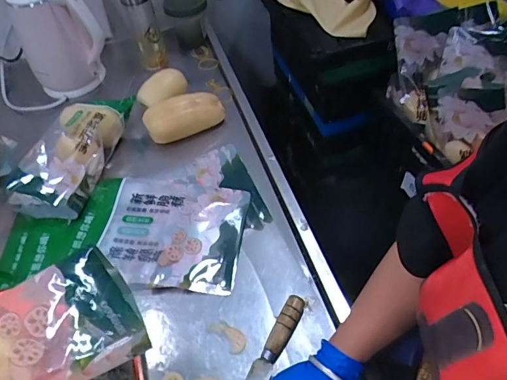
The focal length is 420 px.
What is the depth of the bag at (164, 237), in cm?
71.8
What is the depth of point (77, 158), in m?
0.749
